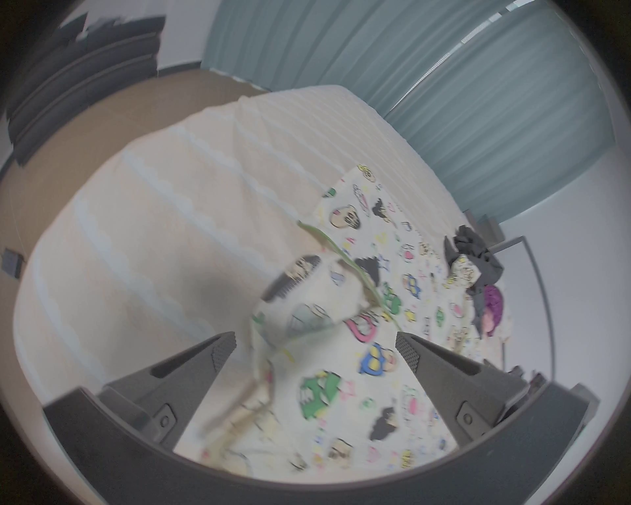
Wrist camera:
> Say how much deeper the spot at <456, 167> sits than the spot at <446, 214>.
1. 0.951 m
2. 0.442 m
2
> Can you tell how much farther the camera is from the spot at <334, 113> than from the spot at <310, 307>?
1. 0.426 m
2. 0.275 m
2
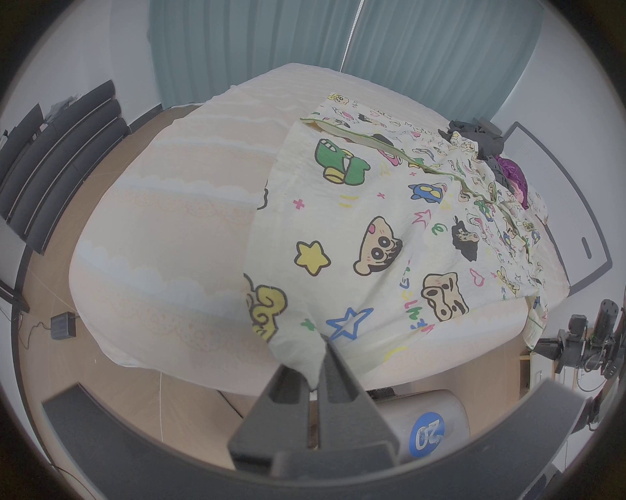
> Say how much deeper the spot at <452, 194> sits than the spot at <183, 374>.
1. 0.069 m
2. 0.143 m
2
> Can you tell how much farther the camera is from the spot at <441, 131> than from the spot at <260, 168>?
1. 0.294 m
2. 0.153 m
1
